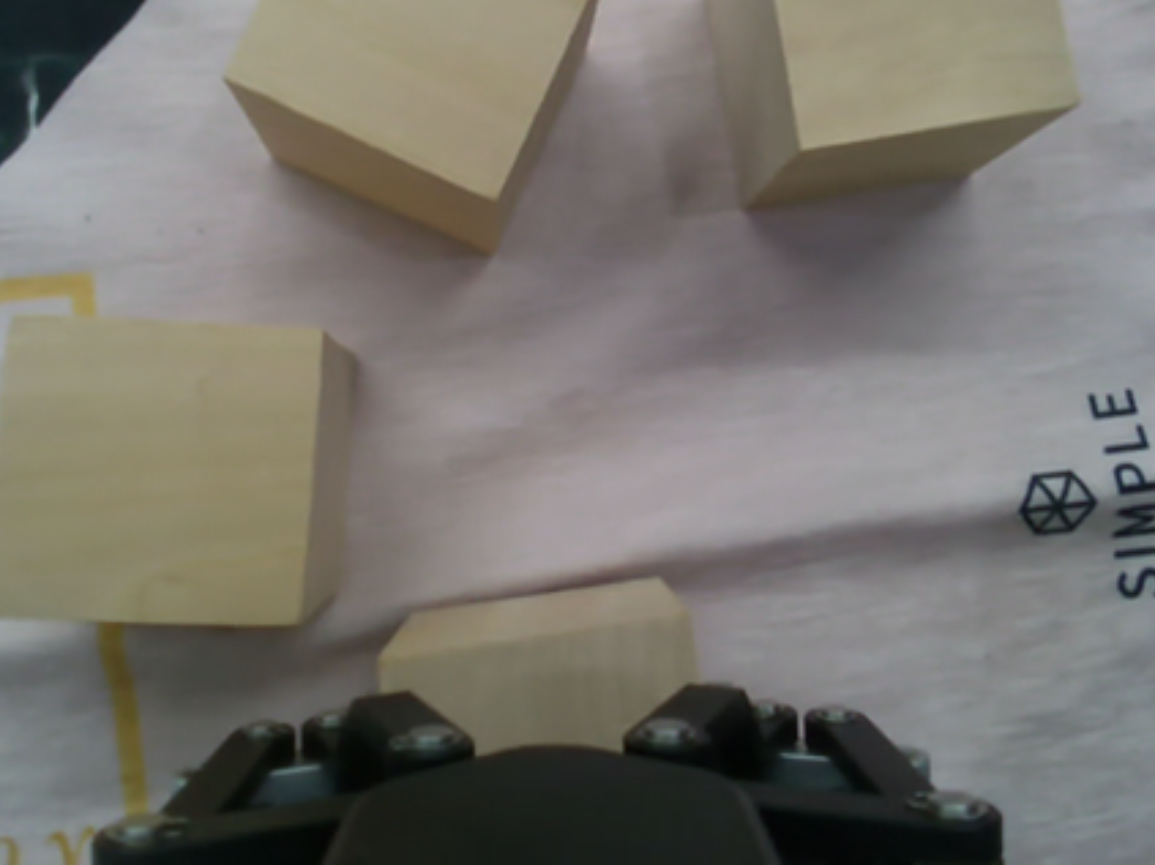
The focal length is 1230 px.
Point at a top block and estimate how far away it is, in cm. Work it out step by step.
Position in the image: (894, 55)
Edges: (716, 51), (1056, 0)
Size in pixels = √((1056 − 716)² + (51 − 0)²) = 344 px
Real size ≈ 7.8 cm
Depth = focal length × real size ÷ size in pixels = 1230 × 7.8 ÷ 344 = 27.9 cm
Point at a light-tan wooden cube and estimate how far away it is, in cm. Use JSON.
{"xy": [542, 669], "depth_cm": 24.3}
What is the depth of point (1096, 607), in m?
0.305
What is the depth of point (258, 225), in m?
0.302
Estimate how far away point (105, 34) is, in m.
0.303
